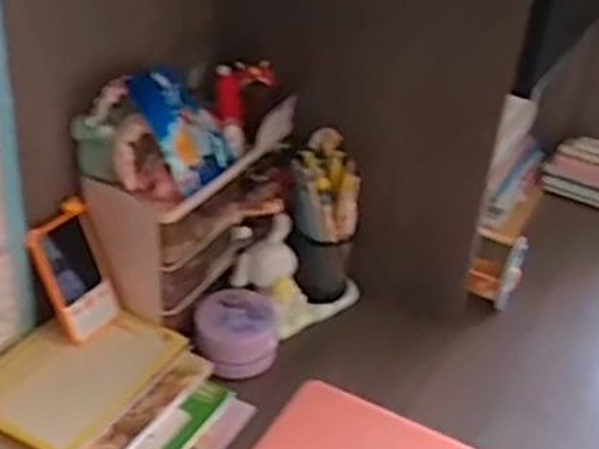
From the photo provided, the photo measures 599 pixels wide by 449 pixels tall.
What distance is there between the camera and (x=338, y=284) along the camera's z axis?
89.8cm

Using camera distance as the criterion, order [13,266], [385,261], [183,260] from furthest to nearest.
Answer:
[385,261] > [183,260] > [13,266]

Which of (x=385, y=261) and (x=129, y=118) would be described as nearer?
(x=129, y=118)

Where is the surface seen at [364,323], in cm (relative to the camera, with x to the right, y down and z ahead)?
(7.4, 11.3, 94.0)

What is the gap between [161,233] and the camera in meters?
0.751

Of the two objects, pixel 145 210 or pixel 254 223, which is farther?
pixel 254 223

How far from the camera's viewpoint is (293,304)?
886 millimetres

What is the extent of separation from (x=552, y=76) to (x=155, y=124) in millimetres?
600

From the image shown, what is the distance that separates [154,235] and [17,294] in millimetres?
130

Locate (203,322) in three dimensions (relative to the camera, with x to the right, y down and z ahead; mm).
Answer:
(-95, 97, 825)

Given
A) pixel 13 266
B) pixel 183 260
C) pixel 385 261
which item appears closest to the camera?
pixel 13 266

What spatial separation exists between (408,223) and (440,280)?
0.070m

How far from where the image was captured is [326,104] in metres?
0.877

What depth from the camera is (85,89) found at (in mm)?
781

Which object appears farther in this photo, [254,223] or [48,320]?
[254,223]

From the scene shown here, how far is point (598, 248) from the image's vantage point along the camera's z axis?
116.3cm

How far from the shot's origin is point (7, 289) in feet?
2.403

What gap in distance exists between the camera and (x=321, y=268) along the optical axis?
88.7 centimetres

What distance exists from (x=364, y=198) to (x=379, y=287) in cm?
10.3

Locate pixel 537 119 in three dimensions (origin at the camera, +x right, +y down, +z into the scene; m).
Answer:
(0.343, -0.151, 1.177)

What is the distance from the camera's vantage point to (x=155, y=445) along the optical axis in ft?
2.484

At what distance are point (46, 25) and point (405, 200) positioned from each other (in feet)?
1.277

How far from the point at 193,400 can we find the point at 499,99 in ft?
1.316
